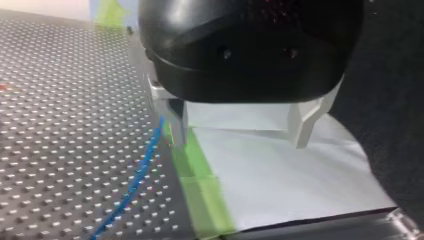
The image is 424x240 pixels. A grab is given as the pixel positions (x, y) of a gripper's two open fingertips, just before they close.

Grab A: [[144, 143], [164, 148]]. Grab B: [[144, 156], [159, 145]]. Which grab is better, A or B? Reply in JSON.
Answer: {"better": "A", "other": "finger_hits_object"}

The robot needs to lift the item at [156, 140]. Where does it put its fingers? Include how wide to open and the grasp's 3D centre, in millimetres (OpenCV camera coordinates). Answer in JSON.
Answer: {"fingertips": [[143, 147], [162, 152]], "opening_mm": 28, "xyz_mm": [-89, 30, 435]}

